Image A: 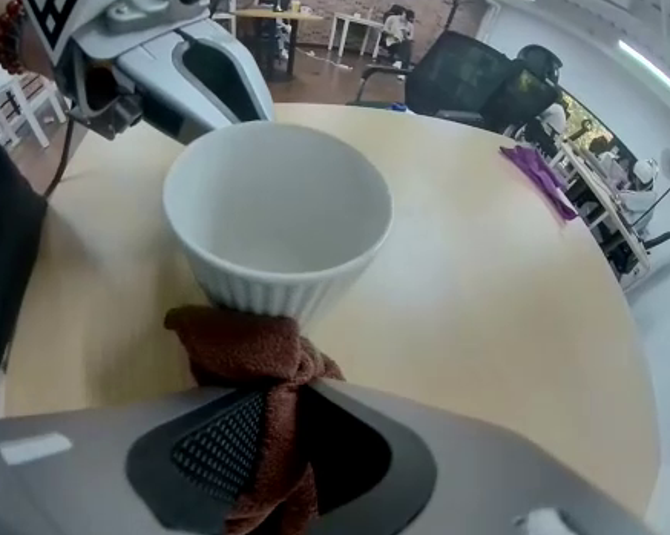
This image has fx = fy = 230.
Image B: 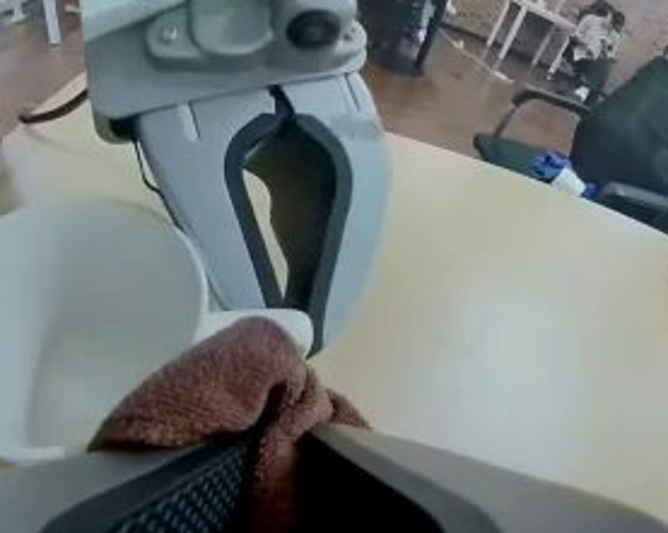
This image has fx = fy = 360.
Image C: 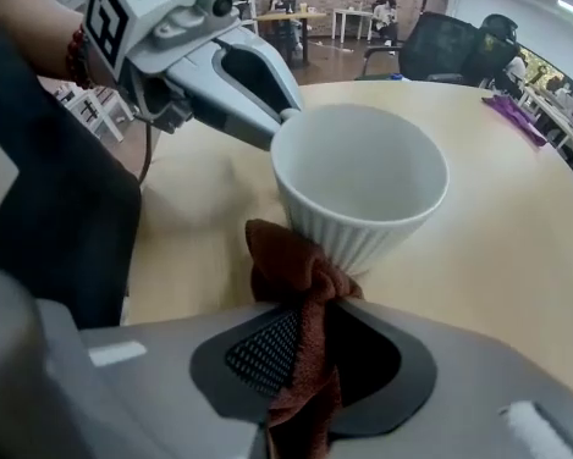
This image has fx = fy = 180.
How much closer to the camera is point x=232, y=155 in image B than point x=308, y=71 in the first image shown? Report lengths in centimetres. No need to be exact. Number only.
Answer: 251
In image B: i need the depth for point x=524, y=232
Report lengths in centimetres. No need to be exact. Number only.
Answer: 35
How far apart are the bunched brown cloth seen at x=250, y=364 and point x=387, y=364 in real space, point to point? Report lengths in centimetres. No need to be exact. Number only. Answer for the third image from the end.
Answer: 11
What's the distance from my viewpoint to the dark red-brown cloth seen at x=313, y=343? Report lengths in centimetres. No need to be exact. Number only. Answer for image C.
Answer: 9
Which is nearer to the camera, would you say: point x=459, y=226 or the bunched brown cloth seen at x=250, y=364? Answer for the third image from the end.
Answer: bunched brown cloth seen at x=250, y=364
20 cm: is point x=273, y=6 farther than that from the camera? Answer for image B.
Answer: No
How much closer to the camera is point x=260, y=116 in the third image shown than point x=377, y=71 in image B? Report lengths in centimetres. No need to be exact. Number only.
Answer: 254
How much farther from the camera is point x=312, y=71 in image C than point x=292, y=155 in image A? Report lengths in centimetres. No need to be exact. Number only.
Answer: 196
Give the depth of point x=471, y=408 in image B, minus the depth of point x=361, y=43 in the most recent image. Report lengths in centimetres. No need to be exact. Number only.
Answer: -251
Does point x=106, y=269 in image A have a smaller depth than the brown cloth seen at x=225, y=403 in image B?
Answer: No
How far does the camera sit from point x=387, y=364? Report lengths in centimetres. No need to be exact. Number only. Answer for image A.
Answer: 16
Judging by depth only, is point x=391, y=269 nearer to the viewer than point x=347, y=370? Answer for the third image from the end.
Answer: No
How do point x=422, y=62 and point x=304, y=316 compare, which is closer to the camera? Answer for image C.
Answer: point x=304, y=316
